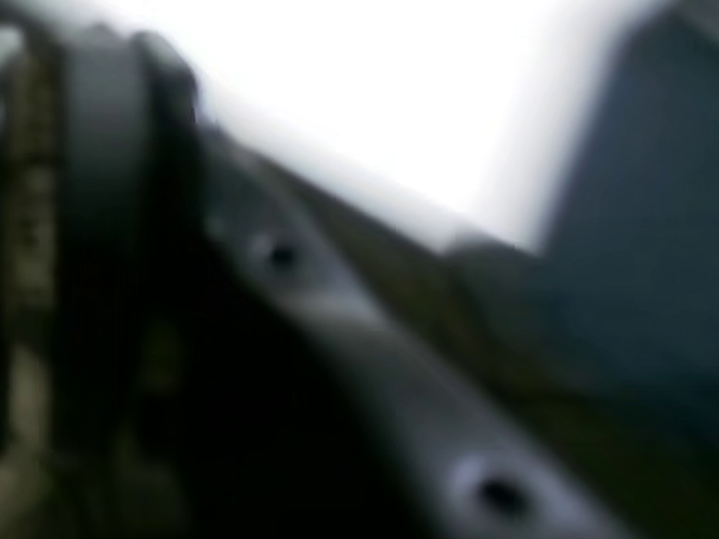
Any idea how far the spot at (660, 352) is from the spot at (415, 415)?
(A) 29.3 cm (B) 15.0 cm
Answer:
(B) 15.0 cm
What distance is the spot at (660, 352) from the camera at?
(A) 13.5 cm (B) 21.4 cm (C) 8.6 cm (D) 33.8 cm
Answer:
(B) 21.4 cm
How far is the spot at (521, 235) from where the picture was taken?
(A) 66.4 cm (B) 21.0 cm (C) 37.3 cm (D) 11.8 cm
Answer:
(B) 21.0 cm
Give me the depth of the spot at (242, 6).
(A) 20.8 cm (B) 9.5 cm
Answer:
(A) 20.8 cm
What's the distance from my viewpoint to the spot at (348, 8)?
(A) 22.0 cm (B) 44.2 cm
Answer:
(A) 22.0 cm
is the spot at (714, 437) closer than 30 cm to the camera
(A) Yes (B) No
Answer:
(A) Yes
